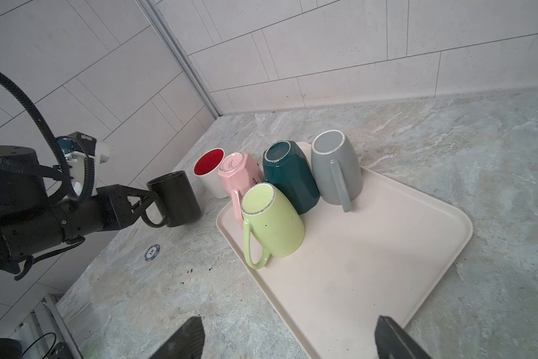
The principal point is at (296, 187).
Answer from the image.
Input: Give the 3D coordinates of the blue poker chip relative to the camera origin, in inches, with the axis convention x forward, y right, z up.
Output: (20.0, -12.7, -4.1)
